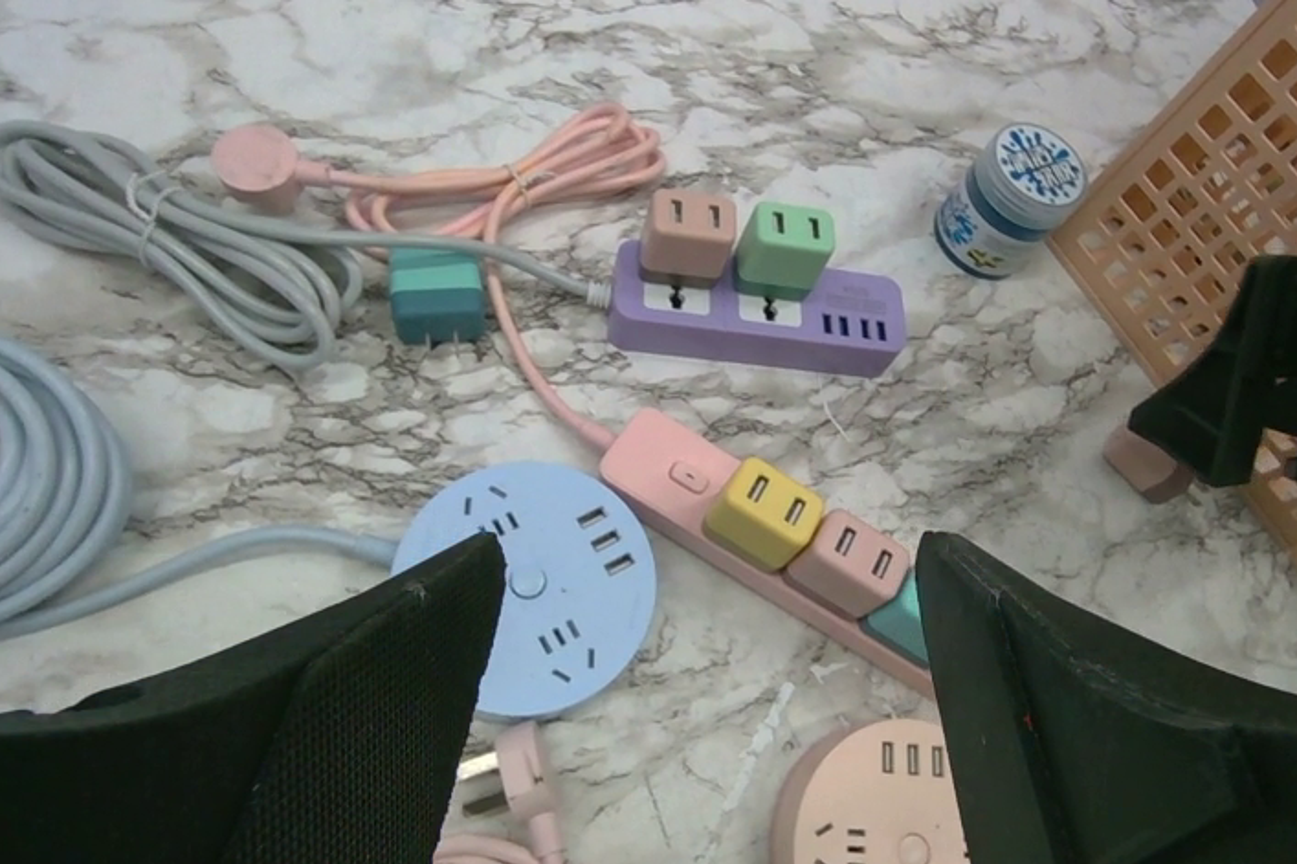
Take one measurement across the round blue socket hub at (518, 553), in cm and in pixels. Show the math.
True size ~ 10.7 cm
Endpoints: (469, 474), (603, 688)
Size in the image = sqrt((603 - 469)**2 + (688 - 474)**2) = 252 px
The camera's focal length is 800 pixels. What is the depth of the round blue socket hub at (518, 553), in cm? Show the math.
Distance = focal length * true size / size in the image = 800 * 10.7 / 252 = 34.0 cm
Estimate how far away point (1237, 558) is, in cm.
47.7
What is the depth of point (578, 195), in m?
0.434
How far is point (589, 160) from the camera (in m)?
0.434
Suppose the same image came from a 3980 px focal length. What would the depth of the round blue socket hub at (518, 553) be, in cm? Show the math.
Distance = focal length * true size / size in the image = 3980 * 10.7 / 252 = 169.0 cm
